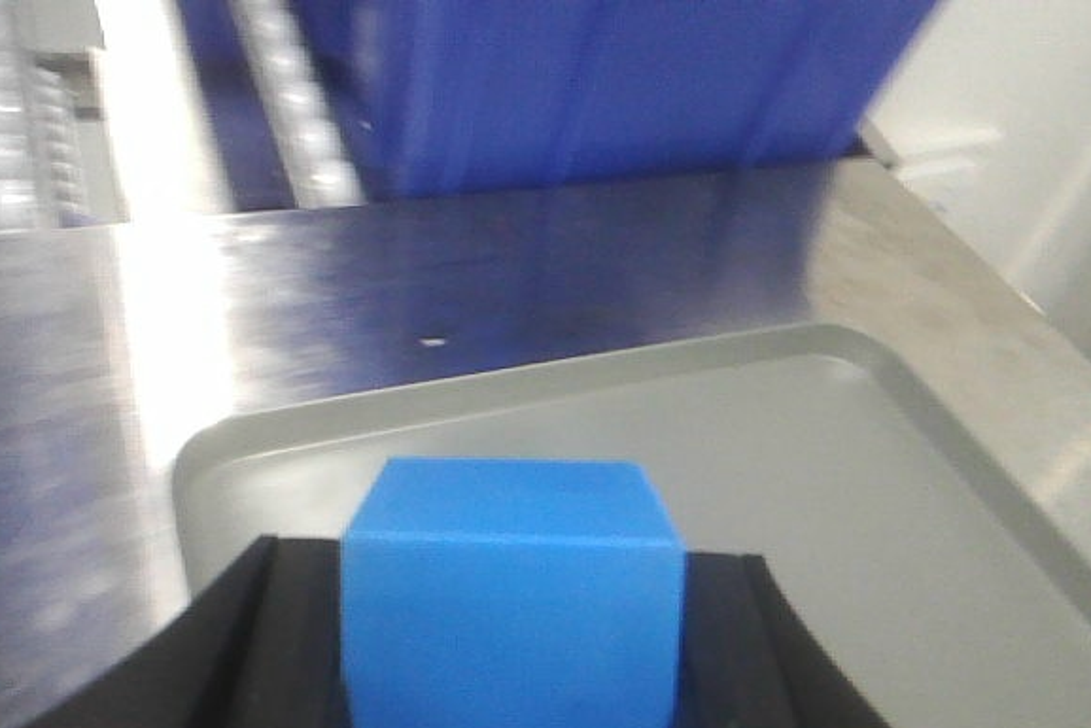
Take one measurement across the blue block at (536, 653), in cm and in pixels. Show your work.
Actual size: about 3.4 cm
Edges: (343, 650), (680, 656)
Size in pixels = sqrt((680 - 343)^2 + (656 - 650)^2) = 337 px
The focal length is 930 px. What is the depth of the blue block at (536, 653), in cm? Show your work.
Depth = focal length * actual size / size in pixels = 930 * 3.4 / 337 = 9.4 cm
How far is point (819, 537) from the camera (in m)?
0.387
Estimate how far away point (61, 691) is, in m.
0.301
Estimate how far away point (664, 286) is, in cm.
49.6
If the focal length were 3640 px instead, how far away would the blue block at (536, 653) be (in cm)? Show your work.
Depth = focal length * actual size / size in pixels = 3640 * 3.4 / 337 = 36.7 cm
